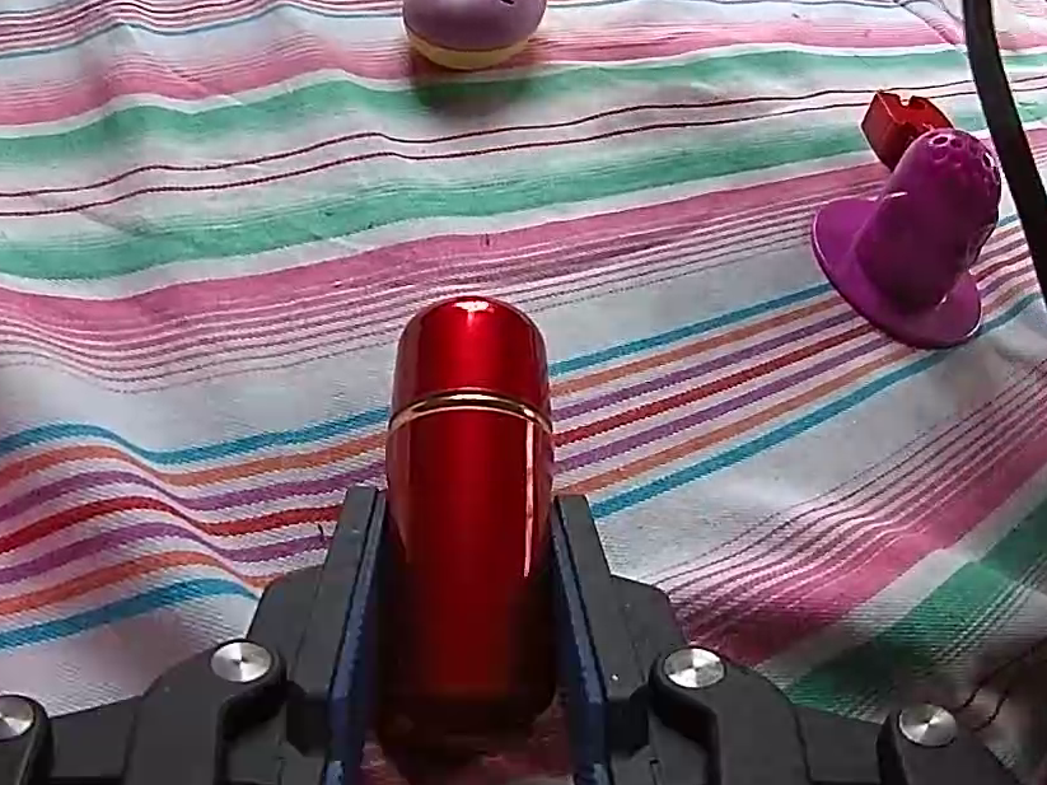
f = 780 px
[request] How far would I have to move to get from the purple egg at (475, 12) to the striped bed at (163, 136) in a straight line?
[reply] 9.2 cm
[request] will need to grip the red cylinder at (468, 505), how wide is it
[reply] 2.3 cm
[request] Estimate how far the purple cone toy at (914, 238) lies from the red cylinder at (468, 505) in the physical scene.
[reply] 13.9 cm
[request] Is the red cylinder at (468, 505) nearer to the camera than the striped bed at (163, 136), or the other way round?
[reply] the red cylinder
